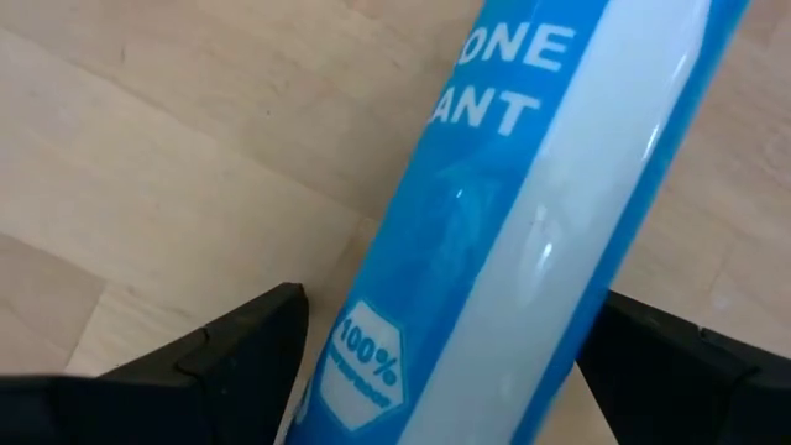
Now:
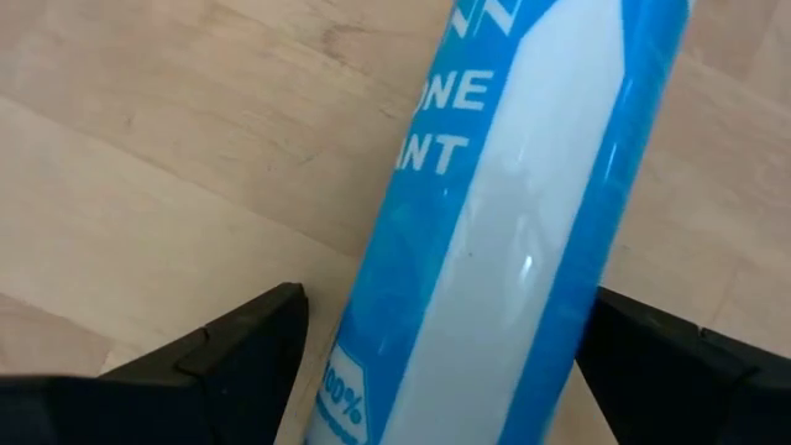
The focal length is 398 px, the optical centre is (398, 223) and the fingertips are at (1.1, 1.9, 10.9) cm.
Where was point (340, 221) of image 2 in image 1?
[340, 172]
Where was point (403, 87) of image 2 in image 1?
[411, 33]
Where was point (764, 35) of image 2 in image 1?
out of view
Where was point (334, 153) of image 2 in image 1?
[336, 100]
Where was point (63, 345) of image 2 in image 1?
[58, 284]
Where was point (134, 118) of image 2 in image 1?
[127, 50]
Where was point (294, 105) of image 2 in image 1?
[297, 47]
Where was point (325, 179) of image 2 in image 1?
[326, 127]
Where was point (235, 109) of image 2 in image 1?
[234, 48]
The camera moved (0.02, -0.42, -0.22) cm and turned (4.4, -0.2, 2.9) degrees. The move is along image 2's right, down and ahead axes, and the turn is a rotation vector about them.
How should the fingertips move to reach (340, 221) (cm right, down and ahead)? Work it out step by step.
Same point in image 1: (340, 172)
Lens distortion: small
With the camera's turn undone = (340, 172) rotated by (-4.4, 0.2, -2.9) degrees = (340, 206)
Parallax in y = 206 − 221 = -15 px
Pixels from centre = 206 − 223 = -17 px
Depth = (focal length × move down − pixels from centre × move ahead) / parallax = (398 × (-0.42) − (-17) × (-0.22)) / (-15) = (-167.16 − 3.74) / (-15) = -170.9 / (-15) = 11.4 cm
Right of the camera = (x − centre x) × depth / focal length = (340 − 398) × 11.4 / 398 = -1.7 cm
Down from the camera = (y − centre y) × depth / focal length = (221 − 223) × 11.4 / 398 = -0.1 cm
From the fingertips = (right, down, depth) − fingertips = (-1.7, -0.1, 11.4) − (1.1, 1.9, 10.9) = (-2.8, -2.0, 0.5) cm
Would the fingertips close on that exact spot? maybe
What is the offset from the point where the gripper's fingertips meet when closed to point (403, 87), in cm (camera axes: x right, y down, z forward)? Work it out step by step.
Same point in image 1: (411, 33)
Lens distortion: small
With the camera's turn undone = (411, 33) rotated by (-4.4, 0.2, -2.9) degrees = (403, 69)
Parallax in y = 69 − 87 = -18 px
Pixels from centre = 69 − 223 = -154 px
Depth = (focal length × move down − pixels from centre × move ahead) / parallax = (398 × (-0.42) − (-154) × (-0.22)) / (-18) = (-167.16 − 33.88) / (-18) = -201.04 / (-18) = 11.2 cm
Right of the camera = (x − centre x) × depth / focal length = (403 − 398) × 11.2 / 398 = 0.1 cm
Down from the camera = (y − centre y) × depth / focal length = (87 − 223) × 11.2 / 398 = -3.8 cm
From the fingertips = (right, down, depth) − fingertips = (0.1, -3.8, 11.2) − (1.1, 1.9, 10.9) = (-1.0, -5.7, 0.3) cm
Would the fingertips close on that exact spot? no
